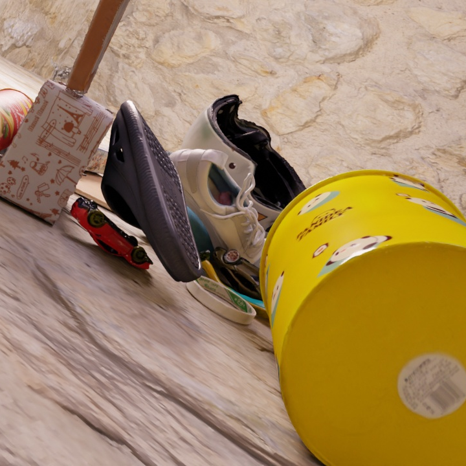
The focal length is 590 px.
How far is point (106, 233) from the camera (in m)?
0.612
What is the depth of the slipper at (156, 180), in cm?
63.8
